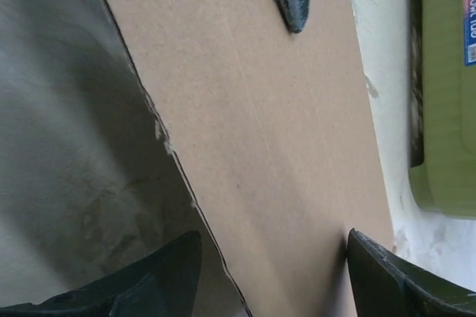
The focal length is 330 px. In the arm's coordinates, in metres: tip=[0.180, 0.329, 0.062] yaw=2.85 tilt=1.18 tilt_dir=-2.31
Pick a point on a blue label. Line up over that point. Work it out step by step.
Blue label: pixel (475, 23)
Going straight down, the gripper lands at: (207, 237)
Offset right in the picture ≈ 0.264 m
Offset up in the picture ≈ 0.219 m
Picture right, in the arm's axes = (cos(yaw), sin(yaw)) = (cos(2.85), sin(2.85)) = (-0.958, 0.287)
Picture up, in the arm's axes = (-sin(yaw), cos(yaw)) = (-0.287, -0.958)
Move = offset right * picture right + offset up * picture up = 0.264 * (-0.958, 0.287) + 0.219 * (-0.287, -0.958) = (-0.316, -0.134) m
Goal = tip + move = (0.180, 0.329) + (-0.316, -0.134) = (-0.136, 0.195) m
Distance to move = sqrt((-0.316)^2 + (-0.134)^2) = 0.343 m
Lined up before the move (within 0.02 m)? 0.343 >= 0.02, so no
